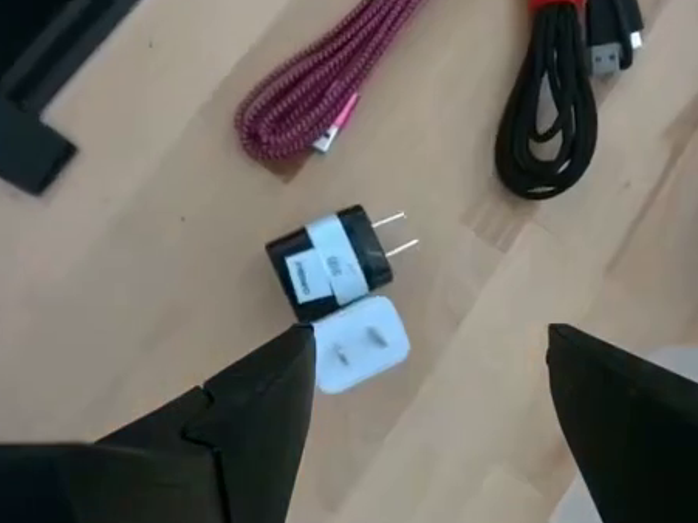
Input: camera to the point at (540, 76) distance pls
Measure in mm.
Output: 205 millimetres.
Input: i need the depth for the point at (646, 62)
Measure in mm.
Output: 230 millimetres.
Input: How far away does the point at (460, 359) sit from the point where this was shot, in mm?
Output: 213 millimetres.
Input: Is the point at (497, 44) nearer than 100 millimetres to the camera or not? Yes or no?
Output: No.
